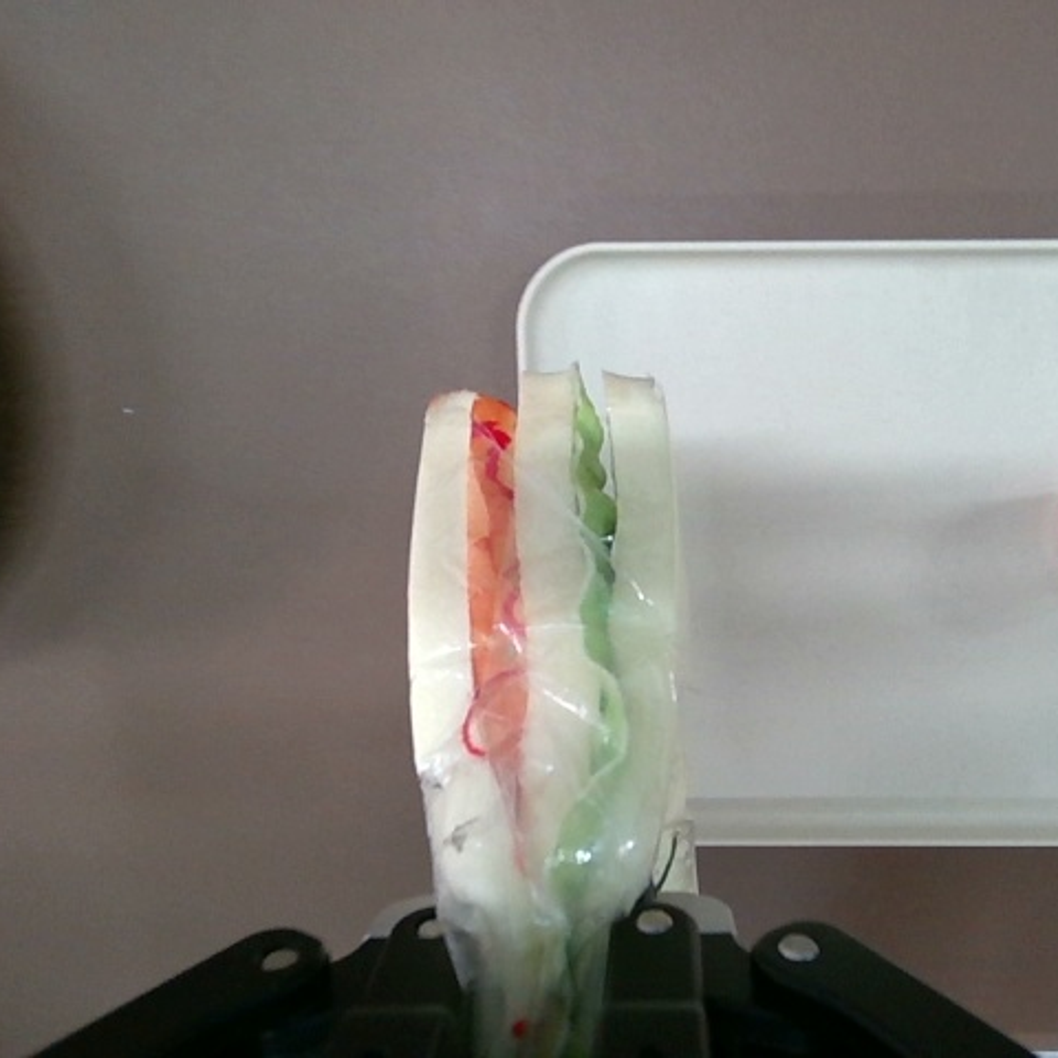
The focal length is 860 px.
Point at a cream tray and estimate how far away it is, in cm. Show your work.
Pixel: (880, 554)
Edges: (918, 243), (918, 845)
Size in the image = 845 − 243 = 602 px
Real size ≈ 26.5 cm
Depth = focal length × real size ÷ size in the image = 860 × 26.5 ÷ 602 = 37.9 cm
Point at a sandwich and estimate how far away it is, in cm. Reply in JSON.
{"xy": [543, 686], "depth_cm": 12.8}
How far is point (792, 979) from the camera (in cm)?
10.2
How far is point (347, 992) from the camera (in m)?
0.11
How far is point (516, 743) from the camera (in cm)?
12.4
